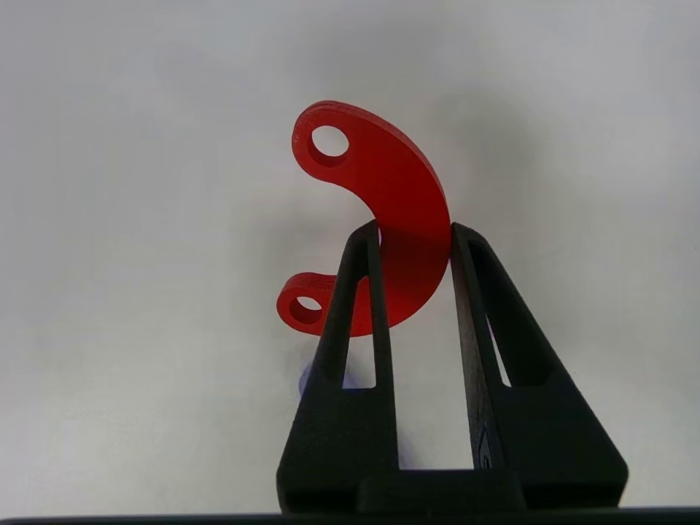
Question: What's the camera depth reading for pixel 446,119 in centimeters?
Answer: 17.4 cm

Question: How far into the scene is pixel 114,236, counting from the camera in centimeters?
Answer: 18.5 cm

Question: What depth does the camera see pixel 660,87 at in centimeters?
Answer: 16.6 cm

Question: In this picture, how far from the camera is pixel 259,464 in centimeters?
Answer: 17.8 cm

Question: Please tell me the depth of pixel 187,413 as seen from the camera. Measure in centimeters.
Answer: 18.1 cm

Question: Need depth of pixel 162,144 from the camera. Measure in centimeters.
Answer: 18.4 cm

